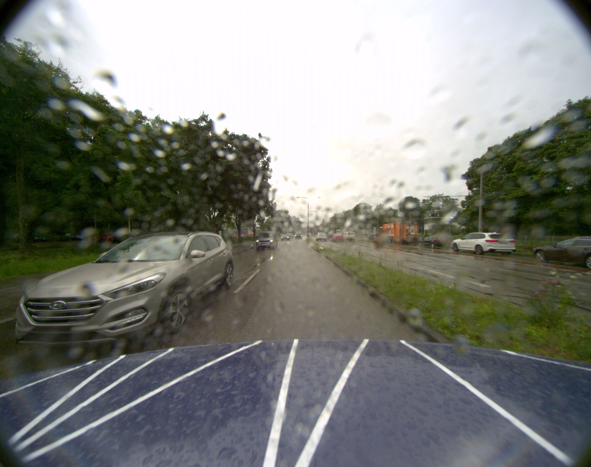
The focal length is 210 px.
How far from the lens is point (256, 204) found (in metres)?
29.5

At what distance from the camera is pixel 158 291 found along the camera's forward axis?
9.79ft

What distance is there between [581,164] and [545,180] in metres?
6.93

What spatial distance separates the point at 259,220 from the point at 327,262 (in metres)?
41.0

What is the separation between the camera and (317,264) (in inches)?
414

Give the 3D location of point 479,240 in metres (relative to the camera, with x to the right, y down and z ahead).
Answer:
(14.19, 0.40, 16.09)

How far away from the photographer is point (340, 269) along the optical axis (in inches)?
330

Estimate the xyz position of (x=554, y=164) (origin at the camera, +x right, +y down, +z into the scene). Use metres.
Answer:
(29.37, -8.07, 23.64)

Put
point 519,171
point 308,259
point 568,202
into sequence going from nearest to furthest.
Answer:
point 308,259 < point 568,202 < point 519,171

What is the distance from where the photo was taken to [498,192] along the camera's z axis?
32188mm

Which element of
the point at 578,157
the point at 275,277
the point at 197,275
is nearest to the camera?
the point at 197,275

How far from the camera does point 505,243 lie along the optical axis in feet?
49.0

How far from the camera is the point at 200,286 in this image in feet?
13.8

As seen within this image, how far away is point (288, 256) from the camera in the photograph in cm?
1461

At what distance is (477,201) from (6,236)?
59471mm

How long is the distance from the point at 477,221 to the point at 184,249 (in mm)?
43745

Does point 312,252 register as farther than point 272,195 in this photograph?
No

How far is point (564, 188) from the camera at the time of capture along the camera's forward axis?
73.2 ft

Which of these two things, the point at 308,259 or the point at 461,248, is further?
the point at 461,248

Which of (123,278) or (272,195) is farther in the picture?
(272,195)

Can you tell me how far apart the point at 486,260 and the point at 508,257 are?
3.81 ft

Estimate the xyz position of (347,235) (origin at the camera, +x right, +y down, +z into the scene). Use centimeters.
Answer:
(1002, -13, 4114)

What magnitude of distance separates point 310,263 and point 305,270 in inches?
66.4
